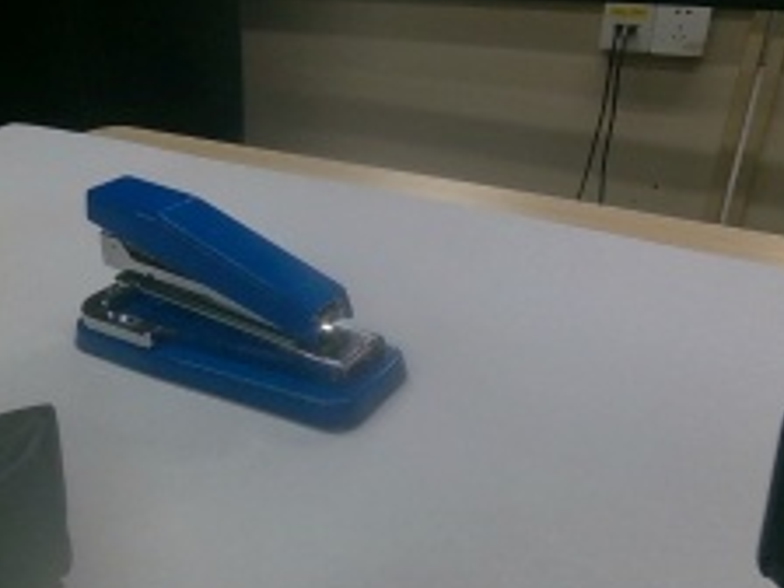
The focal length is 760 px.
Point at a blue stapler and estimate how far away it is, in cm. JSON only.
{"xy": [222, 316], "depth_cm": 28.2}
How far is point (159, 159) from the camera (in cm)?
53.4
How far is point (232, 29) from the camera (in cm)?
131.0
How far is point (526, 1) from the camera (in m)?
1.35
